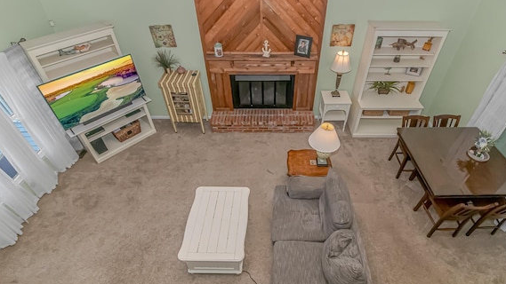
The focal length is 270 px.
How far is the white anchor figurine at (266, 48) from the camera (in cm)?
469.1
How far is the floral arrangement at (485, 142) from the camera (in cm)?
362.1
